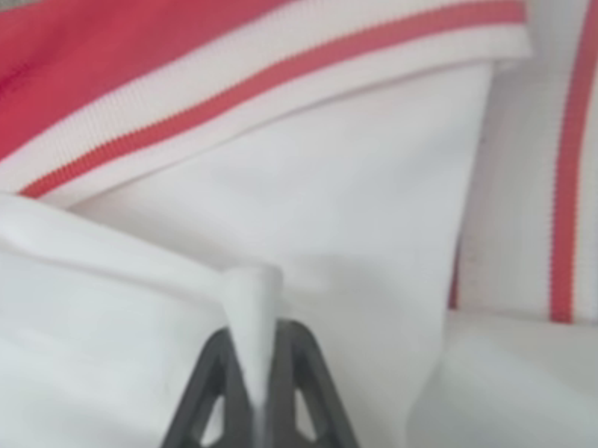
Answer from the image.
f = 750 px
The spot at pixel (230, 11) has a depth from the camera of 119 millimeters.
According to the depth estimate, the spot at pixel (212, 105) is 121 millimeters from the camera.
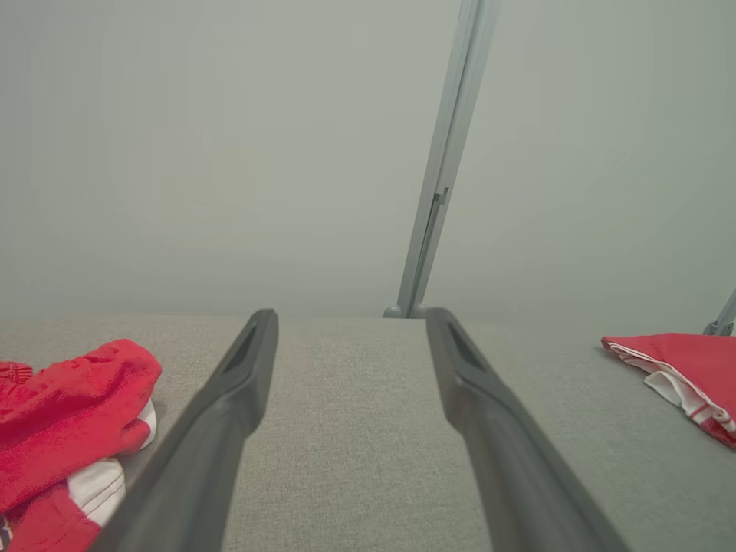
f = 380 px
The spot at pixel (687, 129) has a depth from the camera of 823 millimeters.
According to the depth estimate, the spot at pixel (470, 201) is 796 millimeters from the camera.
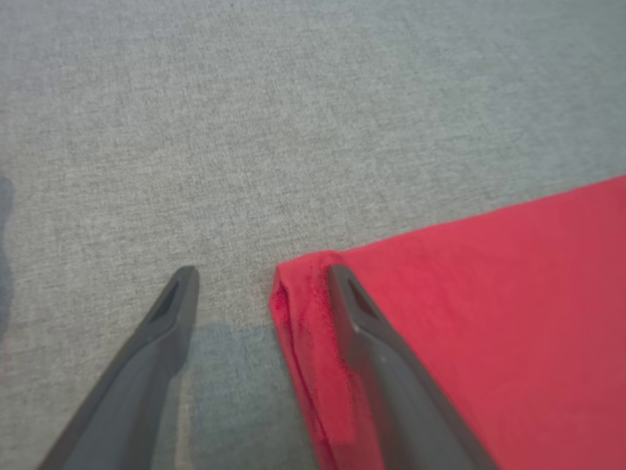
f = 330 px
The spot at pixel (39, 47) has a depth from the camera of 120 millimeters.
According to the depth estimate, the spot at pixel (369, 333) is 79 millimeters from the camera.
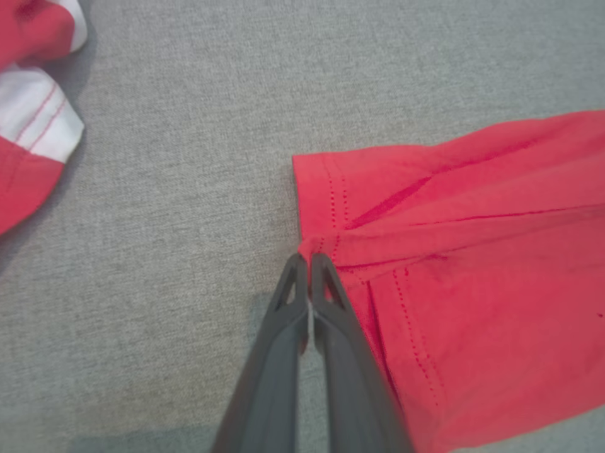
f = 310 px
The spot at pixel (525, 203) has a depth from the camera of 137 millimeters.
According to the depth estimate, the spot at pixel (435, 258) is 138 millimeters from the camera.
